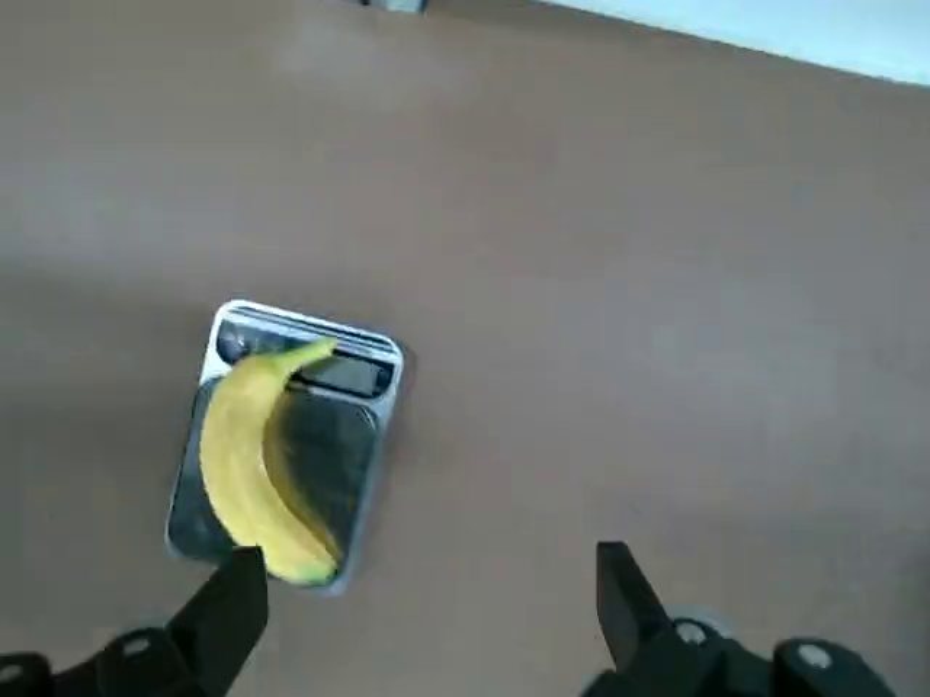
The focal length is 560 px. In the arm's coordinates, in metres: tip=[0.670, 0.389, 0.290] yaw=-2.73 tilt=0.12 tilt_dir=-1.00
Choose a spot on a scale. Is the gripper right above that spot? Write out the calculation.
Scale: at (340, 400)
Going straight down, the gripper lands at: (464, 422)
Gap right in the picture ≈ -0.091 m
Gap up in the picture ≈ 0.020 m
Picture right, in the arm's axes = (cos(yaw), sin(yaw)) = (cos(-2.73), sin(-2.73)) = (-0.916, -0.400)
Picture up, in the arm's axes = (-sin(yaw), cos(yaw)) = (0.400, -0.916)
Move = gap right · picture right + gap up · picture up = -0.091 · (-0.916, -0.400) + 0.020 · (0.400, -0.916) = (0.091, 0.018) m
Goal = tip + move = (0.670, 0.389) + (0.091, 0.018) = (0.761, 0.407) m
Distance to move = √(0.091² + 0.018²) = 0.093 m
Lined up (within 0.02 m)? 0.093 ≥ 0.02, so no
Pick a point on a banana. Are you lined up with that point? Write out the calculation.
Banana: at (259, 514)
Going straight down, the gripper lands at: (464, 422)
Gap right in the picture ≈ -0.139 m
Gap up in the picture ≈ -0.055 m
Picture right, in the arm's axes = (cos(yaw), sin(yaw)) = (cos(-2.73), sin(-2.73)) = (-0.916, -0.400)
Picture up, in the arm's axes = (-sin(yaw), cos(yaw)) = (0.400, -0.916)
Move = gap right · picture right + gap up · picture up = -0.139 · (-0.916, -0.400) + (-0.055) · (0.400, -0.916) = (0.105, 0.106) m
Goal = tip + move = (0.670, 0.389) + (0.105, 0.106) = (0.775, 0.495) m
Distance to move = √(0.105² + 0.106²) = 0.149 m
Lined up (within 0.02 m)? 0.149 ≥ 0.02, so no
